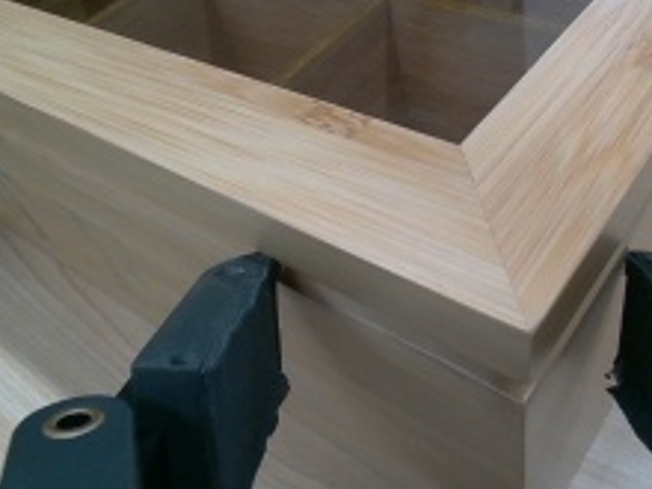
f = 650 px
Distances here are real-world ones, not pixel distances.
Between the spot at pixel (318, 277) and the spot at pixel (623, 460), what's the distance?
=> Approximately 10.1 cm.
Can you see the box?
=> Yes.
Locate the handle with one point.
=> I can't see the handle here.
